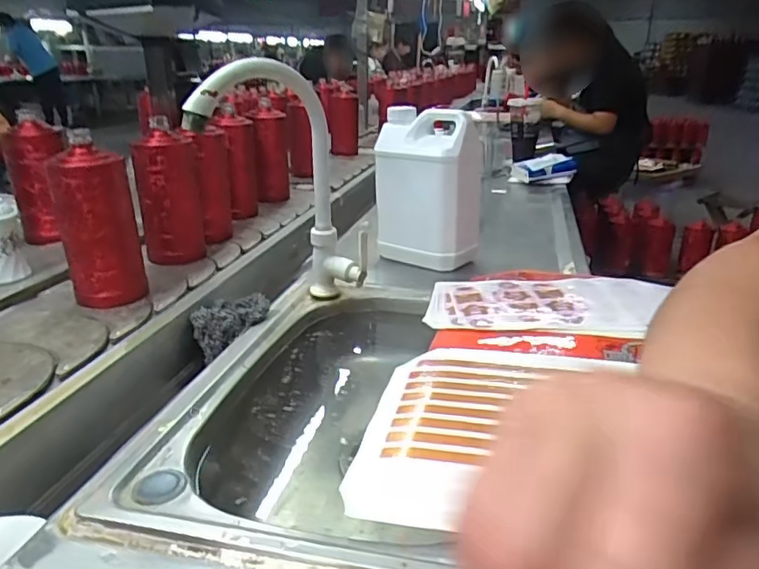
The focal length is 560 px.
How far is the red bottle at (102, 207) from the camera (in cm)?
66.6
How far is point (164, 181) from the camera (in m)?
0.774
